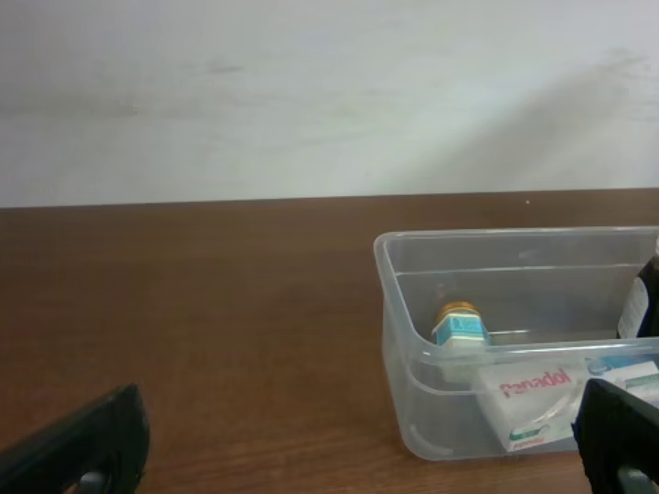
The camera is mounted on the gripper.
Euclidean distance, fingertips → the container @ (544, 279)? -> 11.5 inches
